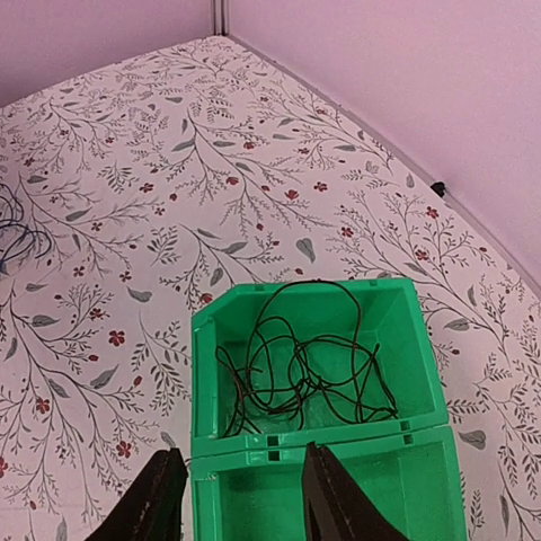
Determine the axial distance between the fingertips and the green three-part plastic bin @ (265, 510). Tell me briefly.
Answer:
9.1 centimeters or so.
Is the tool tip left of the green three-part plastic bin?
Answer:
yes
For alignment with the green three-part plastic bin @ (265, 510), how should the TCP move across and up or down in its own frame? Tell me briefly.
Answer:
It's 2.2 centimeters right and 19.2 centimeters down.
